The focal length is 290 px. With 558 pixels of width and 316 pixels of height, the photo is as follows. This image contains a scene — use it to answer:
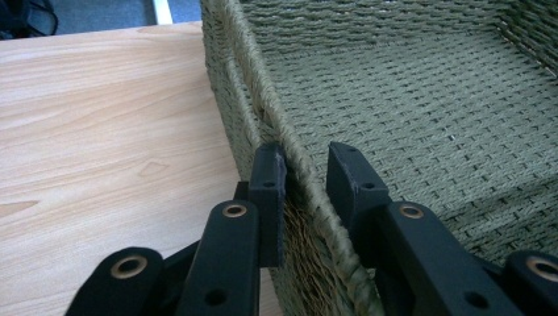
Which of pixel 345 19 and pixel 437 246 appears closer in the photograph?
pixel 437 246

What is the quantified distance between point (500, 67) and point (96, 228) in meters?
0.424

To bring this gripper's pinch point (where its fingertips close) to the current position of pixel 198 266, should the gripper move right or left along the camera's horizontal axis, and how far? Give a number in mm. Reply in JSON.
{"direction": "left", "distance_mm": 25}

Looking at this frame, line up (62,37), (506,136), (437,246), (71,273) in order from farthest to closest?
(62,37) → (506,136) → (71,273) → (437,246)

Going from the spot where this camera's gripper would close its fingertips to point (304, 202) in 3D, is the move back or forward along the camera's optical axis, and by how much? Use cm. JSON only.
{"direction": "back", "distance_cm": 2.5}

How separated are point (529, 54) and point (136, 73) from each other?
44.2 cm

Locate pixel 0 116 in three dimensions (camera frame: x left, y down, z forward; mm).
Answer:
(220, -33, 225)

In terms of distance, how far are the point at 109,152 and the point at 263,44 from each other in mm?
167

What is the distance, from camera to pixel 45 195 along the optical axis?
0.622 ft

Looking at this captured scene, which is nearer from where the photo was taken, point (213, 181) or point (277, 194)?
point (277, 194)

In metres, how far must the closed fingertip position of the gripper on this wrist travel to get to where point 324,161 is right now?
0.115

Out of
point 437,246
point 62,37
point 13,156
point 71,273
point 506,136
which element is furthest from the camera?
point 62,37

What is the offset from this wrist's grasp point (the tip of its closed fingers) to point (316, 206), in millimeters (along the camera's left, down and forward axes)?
(-1, 6, -31)

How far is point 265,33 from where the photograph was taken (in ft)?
0.883

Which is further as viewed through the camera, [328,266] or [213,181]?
[213,181]

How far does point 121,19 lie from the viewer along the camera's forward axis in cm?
136.1

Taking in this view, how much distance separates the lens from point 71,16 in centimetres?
133.3

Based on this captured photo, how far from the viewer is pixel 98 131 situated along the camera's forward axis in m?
0.225

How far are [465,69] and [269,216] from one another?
1.107ft

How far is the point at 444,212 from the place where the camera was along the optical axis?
0.209 metres

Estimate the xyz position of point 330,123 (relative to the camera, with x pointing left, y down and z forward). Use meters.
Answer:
(-0.045, -0.031, 0.250)

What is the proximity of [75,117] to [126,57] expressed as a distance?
0.085m

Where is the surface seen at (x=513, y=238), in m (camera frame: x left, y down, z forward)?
(-0.167, 0.057, 0.202)

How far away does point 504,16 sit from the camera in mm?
354

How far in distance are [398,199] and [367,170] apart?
0.140 m

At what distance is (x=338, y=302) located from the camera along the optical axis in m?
0.078

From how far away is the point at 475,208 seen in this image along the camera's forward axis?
0.214 metres
